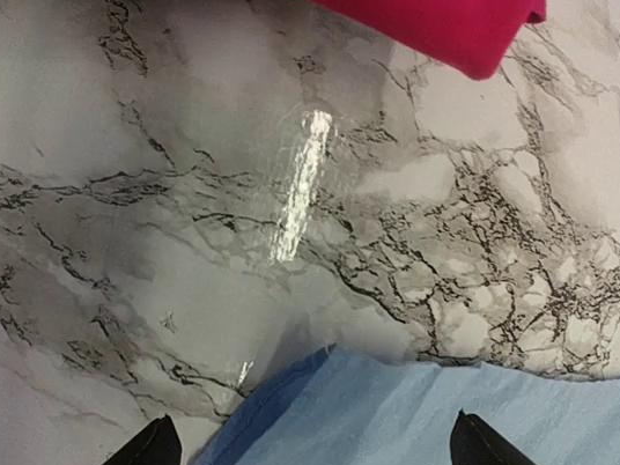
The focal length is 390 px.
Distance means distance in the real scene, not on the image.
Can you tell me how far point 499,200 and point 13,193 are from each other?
18.7 centimetres

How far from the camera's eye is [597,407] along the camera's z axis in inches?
7.74

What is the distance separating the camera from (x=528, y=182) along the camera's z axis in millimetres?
155

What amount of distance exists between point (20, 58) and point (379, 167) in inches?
5.36

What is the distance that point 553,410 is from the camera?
18.2 cm

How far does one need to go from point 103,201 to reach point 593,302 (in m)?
0.24

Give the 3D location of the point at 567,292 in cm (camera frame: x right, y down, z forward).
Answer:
(13.4, 3.0, 17.1)

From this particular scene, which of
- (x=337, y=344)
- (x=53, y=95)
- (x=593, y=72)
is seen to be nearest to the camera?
(x=53, y=95)

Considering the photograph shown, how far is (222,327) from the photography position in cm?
13.0

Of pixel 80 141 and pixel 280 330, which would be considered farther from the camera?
pixel 280 330

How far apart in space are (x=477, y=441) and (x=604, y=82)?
203mm

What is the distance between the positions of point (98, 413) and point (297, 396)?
0.08 meters

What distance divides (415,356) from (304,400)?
4.9 centimetres

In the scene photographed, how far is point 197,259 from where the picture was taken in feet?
0.41

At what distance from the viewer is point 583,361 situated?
0.604ft

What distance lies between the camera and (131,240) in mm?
119

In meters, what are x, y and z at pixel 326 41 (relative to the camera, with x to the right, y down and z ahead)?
(0.006, -0.068, 0.127)

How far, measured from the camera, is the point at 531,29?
148 mm

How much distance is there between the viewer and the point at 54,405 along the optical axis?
0.12m

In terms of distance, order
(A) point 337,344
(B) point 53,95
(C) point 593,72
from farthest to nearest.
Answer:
(C) point 593,72, (A) point 337,344, (B) point 53,95

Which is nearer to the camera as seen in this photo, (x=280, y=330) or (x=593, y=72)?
(x=280, y=330)

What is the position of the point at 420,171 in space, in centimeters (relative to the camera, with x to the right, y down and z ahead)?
(4.1, -2.3, 14.1)

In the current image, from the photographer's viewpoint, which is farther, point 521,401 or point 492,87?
point 521,401
